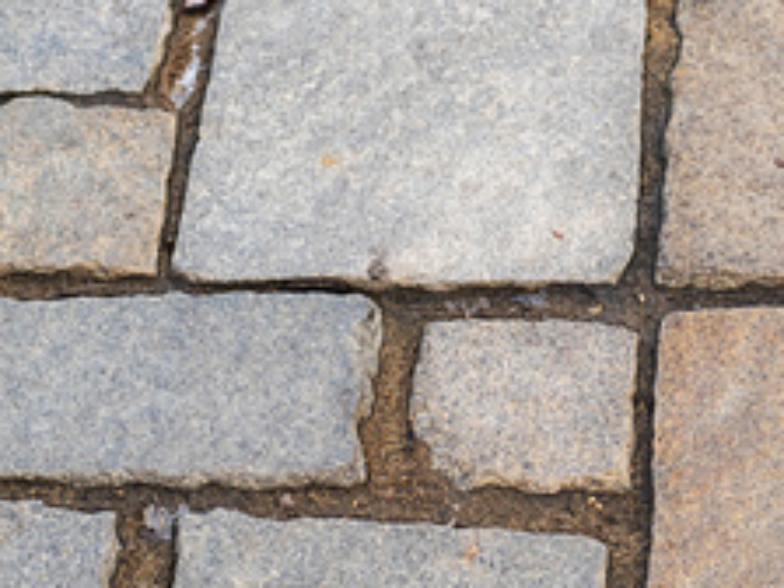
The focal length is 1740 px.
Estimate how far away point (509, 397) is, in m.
2.561
